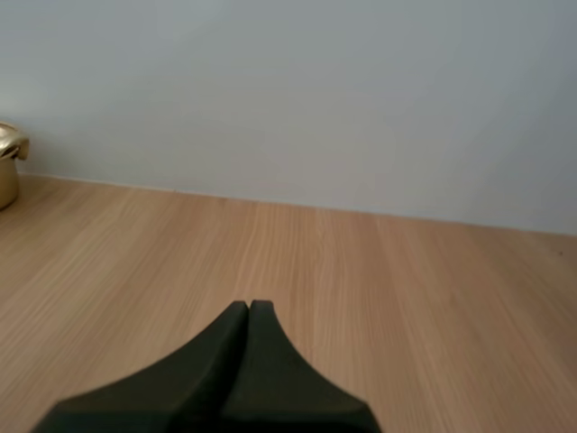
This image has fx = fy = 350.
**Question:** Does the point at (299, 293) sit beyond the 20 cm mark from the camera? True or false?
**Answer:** True

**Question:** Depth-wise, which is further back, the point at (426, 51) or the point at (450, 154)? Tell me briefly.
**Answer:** I'd go with the point at (450, 154).

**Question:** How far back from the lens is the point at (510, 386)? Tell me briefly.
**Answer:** The camera is 27.1 cm from the point at (510, 386).

